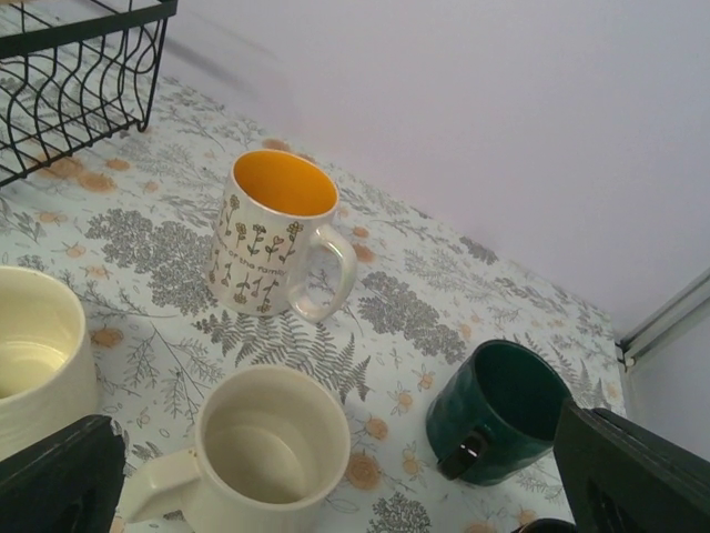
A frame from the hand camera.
| estimated depth of pixel x=452, y=353 | 0.480 metres |
| camera depth of the beige mug at x=272, y=444 | 0.337 metres |
| pixel x=208, y=220 depth estimate | 0.481 metres |
| Distance (pixel x=569, y=422, the beige mug at x=272, y=444) | 0.279 metres |
| distance camera to pixel x=569, y=422 | 0.096 metres |
| pixel x=385, y=157 distance from viewpoint | 0.628 metres |
| pixel x=539, y=340 ↔ pixel x=452, y=353 distance | 0.135 metres |
| pixel x=195, y=219 to pixel x=208, y=220 dist | 0.012 metres |
